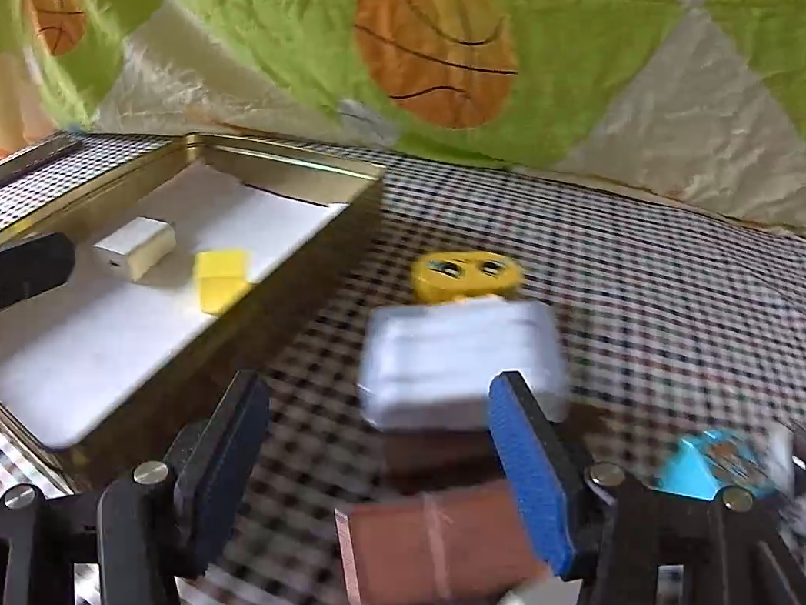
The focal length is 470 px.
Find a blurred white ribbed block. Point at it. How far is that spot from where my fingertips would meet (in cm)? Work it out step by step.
Where the fingertips would meet: pixel (380, 387), depth ≈ 12.9 cm
Blurred white ribbed block: pixel (460, 371), depth ≈ 17.6 cm
Forward = object depth - fingertip depth = 17.6 - 12.9 = 4.7 cm
Right of the fingertips ≈ 3.1 cm
Down from the fingertips ≈ 0.7 cm
Distance = √(forward² + right² + down²) = √(4.7² + 3.1² + 0.7²) = 5.7 cm
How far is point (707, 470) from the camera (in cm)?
14.4
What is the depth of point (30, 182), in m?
0.440
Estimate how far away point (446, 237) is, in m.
0.362
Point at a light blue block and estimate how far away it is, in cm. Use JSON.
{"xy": [710, 467], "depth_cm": 14.5}
